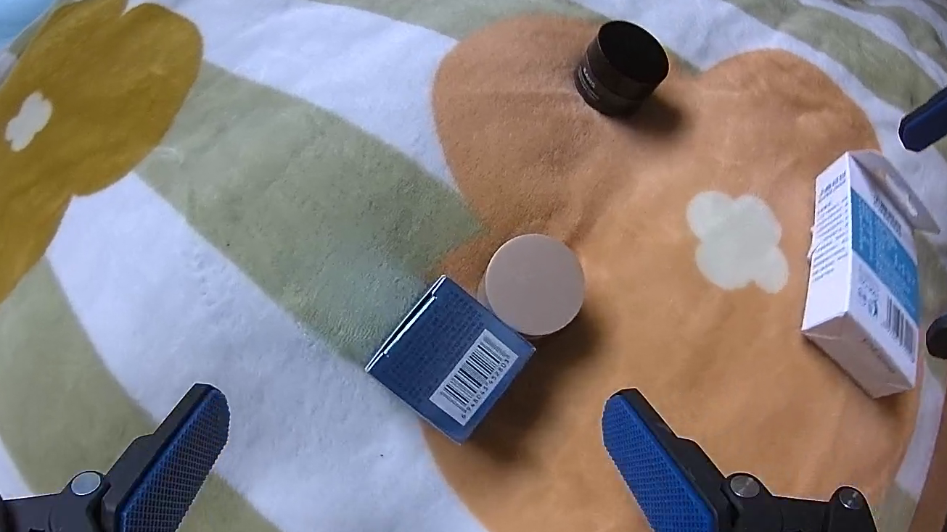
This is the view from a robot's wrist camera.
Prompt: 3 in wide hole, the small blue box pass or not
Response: Yes

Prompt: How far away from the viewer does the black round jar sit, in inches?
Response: 6.3

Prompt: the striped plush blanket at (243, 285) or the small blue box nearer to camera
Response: small blue box

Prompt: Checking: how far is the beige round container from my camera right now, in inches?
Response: 5.4

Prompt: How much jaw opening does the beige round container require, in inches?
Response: 1.3

